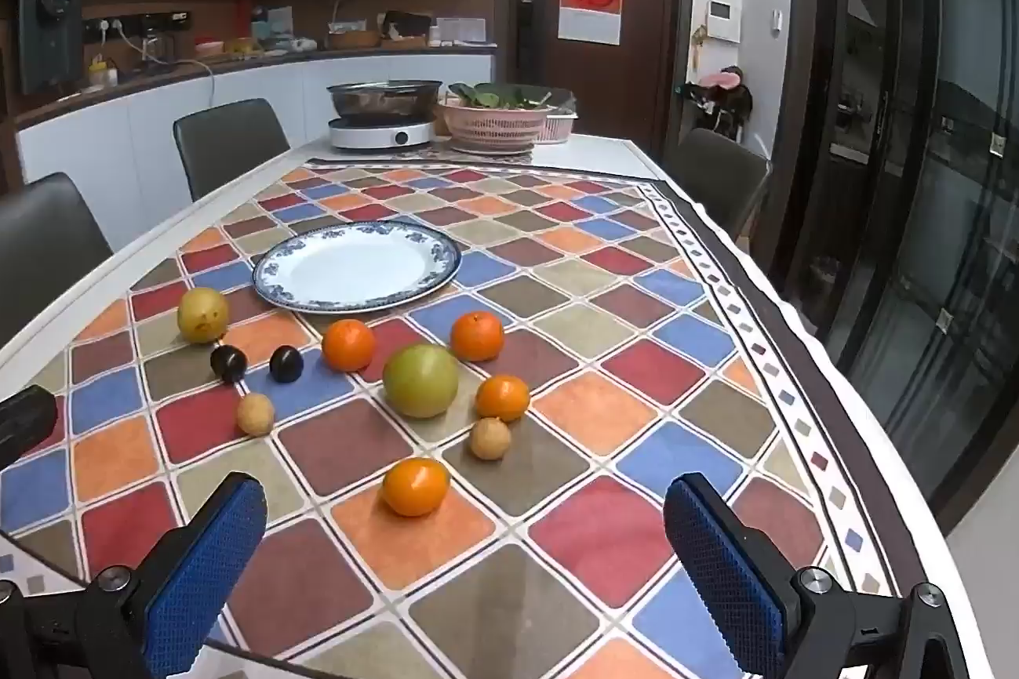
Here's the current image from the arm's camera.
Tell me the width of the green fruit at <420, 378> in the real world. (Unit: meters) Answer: ~0.046 m
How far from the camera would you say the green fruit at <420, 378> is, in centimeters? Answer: ~29.1 cm
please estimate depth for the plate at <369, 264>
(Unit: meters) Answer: ~0.503 m
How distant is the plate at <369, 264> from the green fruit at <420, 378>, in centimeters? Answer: ~24.6 cm
